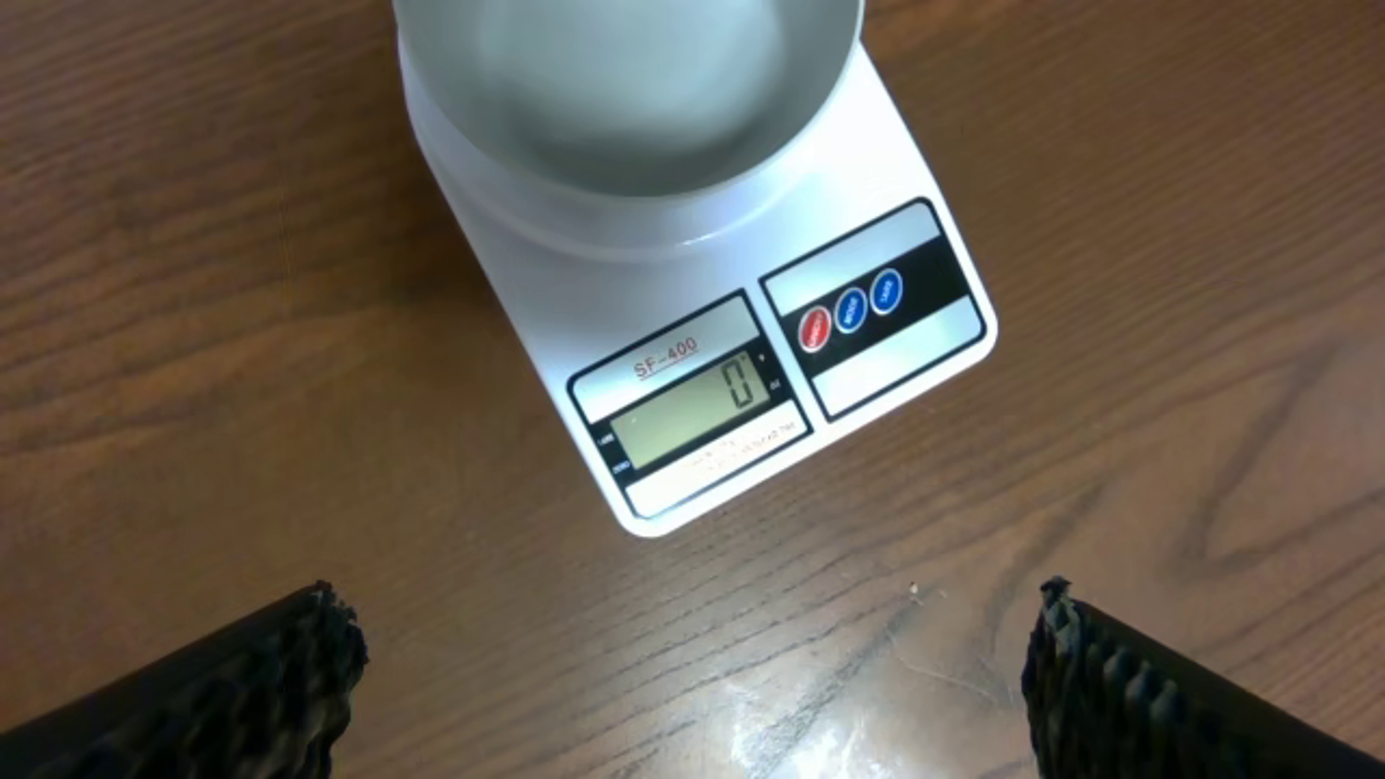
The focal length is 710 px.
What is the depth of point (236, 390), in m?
0.24
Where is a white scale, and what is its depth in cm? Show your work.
Position in the image: (743, 314)
Edge pixels: (504, 304), (889, 102)
Apparent size = √((889 - 504)² + (304 - 102)²) = 435 px
Physical size ≈ 14.9 cm
Depth = focal length · physical size / apparent size = 710 · 14.9 / 435 = 24.3 cm
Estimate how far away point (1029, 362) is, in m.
0.27
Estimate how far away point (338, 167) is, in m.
0.25
